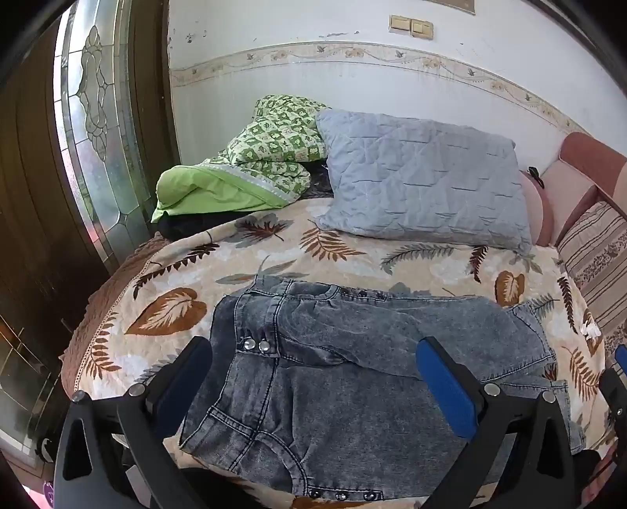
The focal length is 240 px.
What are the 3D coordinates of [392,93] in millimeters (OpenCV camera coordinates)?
(312, -683, 713)

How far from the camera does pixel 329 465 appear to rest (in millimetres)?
201

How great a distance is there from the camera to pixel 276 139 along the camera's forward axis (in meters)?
0.610

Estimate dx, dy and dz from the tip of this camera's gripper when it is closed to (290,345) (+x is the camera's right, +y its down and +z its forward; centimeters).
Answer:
(-2.9, 6.7, 17.9)

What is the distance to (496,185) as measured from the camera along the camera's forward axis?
50.9 centimetres

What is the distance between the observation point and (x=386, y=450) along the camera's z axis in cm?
21.7

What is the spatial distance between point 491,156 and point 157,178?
1.308 metres

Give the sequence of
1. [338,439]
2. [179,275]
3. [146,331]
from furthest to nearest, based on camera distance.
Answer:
[179,275], [146,331], [338,439]

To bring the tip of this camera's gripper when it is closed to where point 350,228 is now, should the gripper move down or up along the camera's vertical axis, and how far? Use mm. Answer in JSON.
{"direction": "up", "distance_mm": 135}

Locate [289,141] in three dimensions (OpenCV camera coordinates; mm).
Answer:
(-65, -366, 619)

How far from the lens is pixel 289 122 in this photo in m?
0.647

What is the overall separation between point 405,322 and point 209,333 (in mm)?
311

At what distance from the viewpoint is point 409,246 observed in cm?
56.6

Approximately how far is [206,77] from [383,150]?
915mm

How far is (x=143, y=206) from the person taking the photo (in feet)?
2.768

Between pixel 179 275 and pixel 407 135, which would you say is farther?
pixel 407 135

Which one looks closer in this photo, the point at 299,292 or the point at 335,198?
the point at 299,292

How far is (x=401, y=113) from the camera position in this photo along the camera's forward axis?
2.486ft

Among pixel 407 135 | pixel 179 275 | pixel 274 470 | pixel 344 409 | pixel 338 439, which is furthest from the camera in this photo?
pixel 407 135

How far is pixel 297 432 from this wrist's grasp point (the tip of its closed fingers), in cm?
17.7

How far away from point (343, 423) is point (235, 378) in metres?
0.151

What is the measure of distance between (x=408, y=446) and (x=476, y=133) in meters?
0.802

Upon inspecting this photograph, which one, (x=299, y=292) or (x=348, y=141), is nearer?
(x=299, y=292)

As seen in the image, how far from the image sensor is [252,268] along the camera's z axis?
49.1cm

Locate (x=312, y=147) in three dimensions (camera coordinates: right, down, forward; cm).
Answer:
(0.1, -35.9, 64.2)

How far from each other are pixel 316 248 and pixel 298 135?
0.367m

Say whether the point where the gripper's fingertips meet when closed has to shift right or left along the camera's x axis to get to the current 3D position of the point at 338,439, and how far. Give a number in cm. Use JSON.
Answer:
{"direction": "right", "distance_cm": 3.1}
